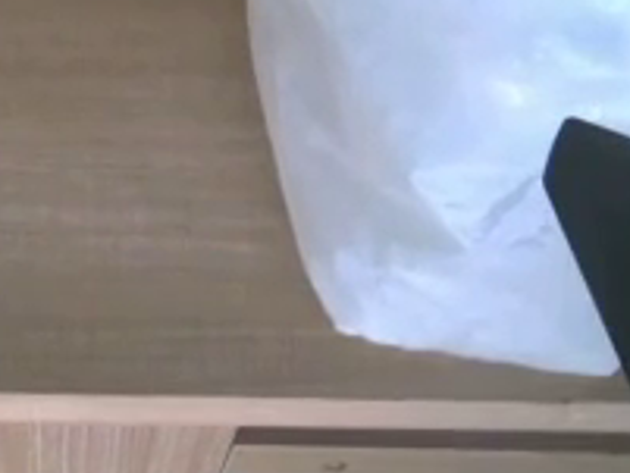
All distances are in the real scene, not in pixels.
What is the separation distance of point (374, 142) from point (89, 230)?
0.138 m

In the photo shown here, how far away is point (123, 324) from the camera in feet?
1.353

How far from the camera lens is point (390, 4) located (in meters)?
0.329

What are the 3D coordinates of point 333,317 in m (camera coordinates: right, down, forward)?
(0.005, 0.032, 0.416)

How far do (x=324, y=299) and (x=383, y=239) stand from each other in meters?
0.045

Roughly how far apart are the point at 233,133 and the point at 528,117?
0.174 m

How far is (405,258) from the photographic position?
0.381m

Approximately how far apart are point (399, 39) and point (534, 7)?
0.130 feet

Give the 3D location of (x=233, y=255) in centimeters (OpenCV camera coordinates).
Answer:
(-3.6, 0.9, 44.1)

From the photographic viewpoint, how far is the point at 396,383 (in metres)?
0.425

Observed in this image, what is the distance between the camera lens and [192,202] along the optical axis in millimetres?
451

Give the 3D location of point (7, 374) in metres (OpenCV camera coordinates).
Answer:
(-0.118, 0.054, 0.388)

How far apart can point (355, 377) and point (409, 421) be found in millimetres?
32

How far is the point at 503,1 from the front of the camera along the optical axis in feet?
1.041

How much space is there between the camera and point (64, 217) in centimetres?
43.2

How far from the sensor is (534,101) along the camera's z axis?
33.0 cm

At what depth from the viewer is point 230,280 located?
1.424 feet
